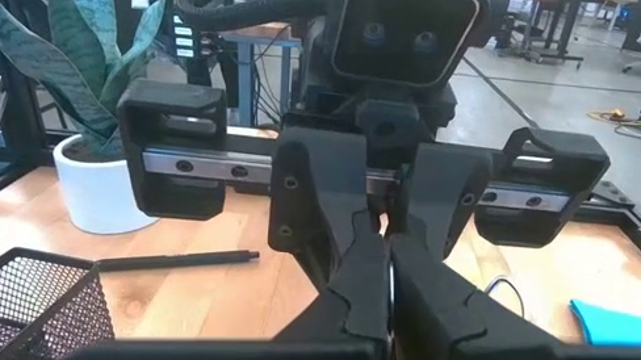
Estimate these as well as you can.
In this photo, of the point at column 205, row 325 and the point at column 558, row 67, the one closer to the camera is the point at column 205, row 325.
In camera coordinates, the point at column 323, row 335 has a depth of 6.0 cm.
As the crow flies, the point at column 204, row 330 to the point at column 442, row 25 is 27.4 cm.
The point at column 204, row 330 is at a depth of 32.1 cm.
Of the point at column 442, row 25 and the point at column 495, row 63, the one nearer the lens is the point at column 442, row 25.
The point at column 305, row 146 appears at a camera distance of 14.2 cm.
